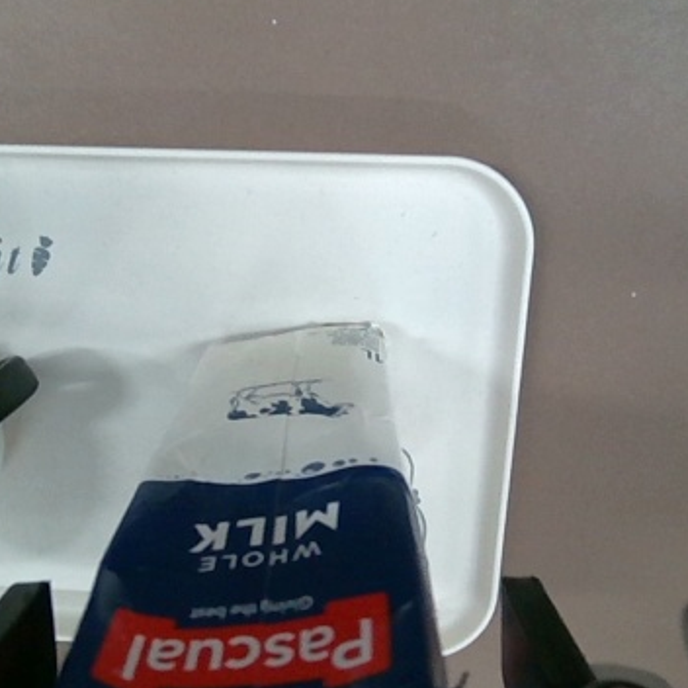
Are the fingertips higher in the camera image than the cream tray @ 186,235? Nope
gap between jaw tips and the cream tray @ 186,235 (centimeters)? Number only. 17.0
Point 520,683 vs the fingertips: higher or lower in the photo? Lower
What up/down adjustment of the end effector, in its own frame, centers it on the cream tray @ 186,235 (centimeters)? 7.5 up
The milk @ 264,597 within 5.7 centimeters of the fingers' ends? Yep
